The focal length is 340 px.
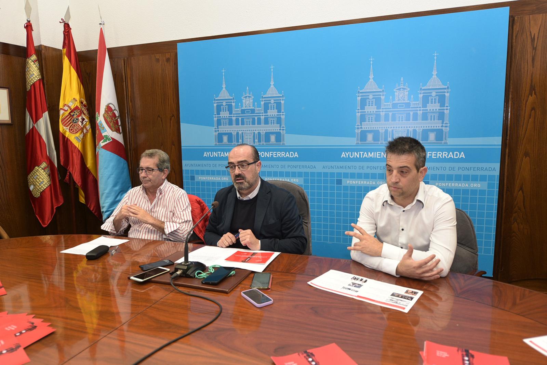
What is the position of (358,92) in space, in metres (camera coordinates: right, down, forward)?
(0.74, -0.79, 2.97)

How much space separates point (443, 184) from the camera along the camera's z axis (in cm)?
283

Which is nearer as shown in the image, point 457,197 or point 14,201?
point 457,197

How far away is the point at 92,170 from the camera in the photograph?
3629 mm

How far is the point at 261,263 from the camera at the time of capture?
4.99 ft

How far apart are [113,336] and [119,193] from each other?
2.83 metres

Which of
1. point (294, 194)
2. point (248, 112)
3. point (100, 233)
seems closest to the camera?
point (294, 194)

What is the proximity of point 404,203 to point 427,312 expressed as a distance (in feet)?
2.50

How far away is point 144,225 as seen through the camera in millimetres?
2412

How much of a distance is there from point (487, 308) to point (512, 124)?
6.93 ft

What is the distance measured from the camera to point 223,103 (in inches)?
133

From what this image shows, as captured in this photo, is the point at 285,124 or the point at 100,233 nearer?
the point at 285,124

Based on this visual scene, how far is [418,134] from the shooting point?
9.35ft

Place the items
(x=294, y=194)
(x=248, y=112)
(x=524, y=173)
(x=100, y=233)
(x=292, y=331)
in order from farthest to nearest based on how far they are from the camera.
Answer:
(x=100, y=233) > (x=248, y=112) > (x=524, y=173) > (x=294, y=194) > (x=292, y=331)

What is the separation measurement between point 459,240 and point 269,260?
0.99 metres

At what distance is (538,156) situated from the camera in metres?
2.60

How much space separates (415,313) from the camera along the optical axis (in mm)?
1078

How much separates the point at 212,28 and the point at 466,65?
2.34 m

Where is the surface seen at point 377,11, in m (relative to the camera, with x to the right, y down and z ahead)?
(0.90, -1.48, 2.94)

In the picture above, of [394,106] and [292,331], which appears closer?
[292,331]

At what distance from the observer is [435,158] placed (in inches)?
111

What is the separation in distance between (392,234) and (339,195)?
1.32 m

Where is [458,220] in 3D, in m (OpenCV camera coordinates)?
(0.95, 0.20, 1.75)
